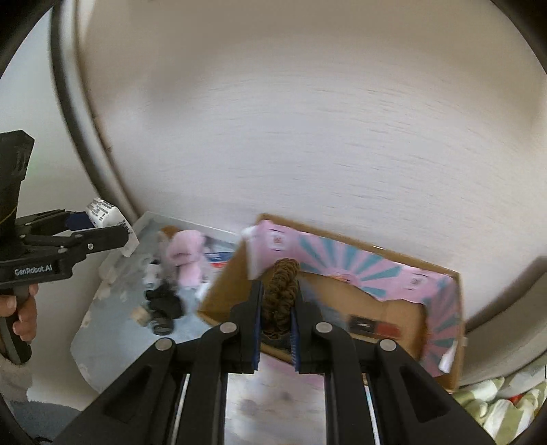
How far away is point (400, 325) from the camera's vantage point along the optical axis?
0.841ft

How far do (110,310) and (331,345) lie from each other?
16.72 inches

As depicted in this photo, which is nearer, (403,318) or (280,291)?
(280,291)

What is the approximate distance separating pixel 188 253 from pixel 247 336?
11.45 inches

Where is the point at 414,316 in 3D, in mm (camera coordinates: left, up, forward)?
(-226, -138, 258)

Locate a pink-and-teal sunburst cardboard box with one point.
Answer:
(441, 329)

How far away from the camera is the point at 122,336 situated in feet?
0.868

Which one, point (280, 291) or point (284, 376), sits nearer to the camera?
point (280, 291)

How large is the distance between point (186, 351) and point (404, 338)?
312 mm

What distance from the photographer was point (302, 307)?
92mm

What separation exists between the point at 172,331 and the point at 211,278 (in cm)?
11.2

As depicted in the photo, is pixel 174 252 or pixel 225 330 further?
pixel 174 252

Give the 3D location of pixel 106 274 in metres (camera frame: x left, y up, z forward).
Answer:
(0.367, -0.097, 0.352)

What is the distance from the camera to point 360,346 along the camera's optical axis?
6.6cm

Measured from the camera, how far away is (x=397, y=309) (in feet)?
0.901

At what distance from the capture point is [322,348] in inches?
2.67

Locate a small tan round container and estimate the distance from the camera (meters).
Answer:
(141,315), 0.289 meters

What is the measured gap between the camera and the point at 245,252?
279 mm

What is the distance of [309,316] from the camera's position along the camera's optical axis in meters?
0.085
